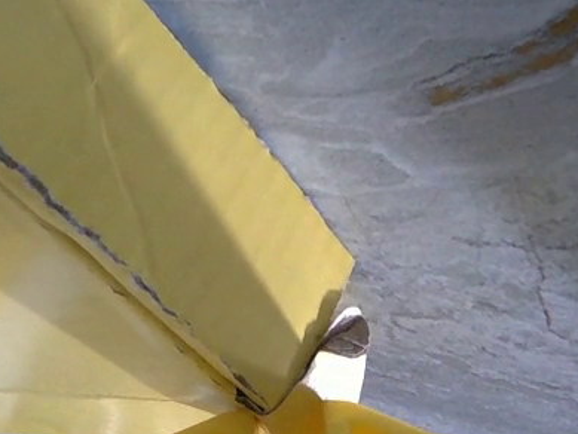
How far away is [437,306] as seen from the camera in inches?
3.98

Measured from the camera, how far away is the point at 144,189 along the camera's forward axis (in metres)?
0.075

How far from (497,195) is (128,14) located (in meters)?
0.054

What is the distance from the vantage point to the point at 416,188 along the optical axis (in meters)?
0.084

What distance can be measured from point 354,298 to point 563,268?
3.8 centimetres

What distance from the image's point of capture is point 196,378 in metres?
0.092

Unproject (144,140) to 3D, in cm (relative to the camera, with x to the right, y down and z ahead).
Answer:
(-1.9, -1.0, 7.5)

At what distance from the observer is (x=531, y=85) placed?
66 millimetres

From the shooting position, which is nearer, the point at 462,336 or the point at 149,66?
the point at 149,66

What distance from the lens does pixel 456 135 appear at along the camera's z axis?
0.247 feet

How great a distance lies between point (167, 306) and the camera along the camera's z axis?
7.7 cm

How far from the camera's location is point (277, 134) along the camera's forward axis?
0.287 ft

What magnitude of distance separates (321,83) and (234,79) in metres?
0.014

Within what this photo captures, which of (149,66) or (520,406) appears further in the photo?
(520,406)

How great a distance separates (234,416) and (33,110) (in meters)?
0.051

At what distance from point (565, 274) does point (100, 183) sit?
0.066 meters

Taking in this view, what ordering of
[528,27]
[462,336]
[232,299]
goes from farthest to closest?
1. [462,336]
2. [232,299]
3. [528,27]

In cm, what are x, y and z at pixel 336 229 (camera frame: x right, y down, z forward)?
(0.8, 0.2, 9.7)

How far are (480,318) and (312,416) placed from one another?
3.3cm

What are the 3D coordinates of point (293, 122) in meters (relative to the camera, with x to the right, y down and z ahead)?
(0.001, -0.014, 0.084)

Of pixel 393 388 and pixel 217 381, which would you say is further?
pixel 393 388

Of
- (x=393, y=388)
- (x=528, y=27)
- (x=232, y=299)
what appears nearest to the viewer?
(x=528, y=27)

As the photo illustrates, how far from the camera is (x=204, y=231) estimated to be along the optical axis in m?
0.080
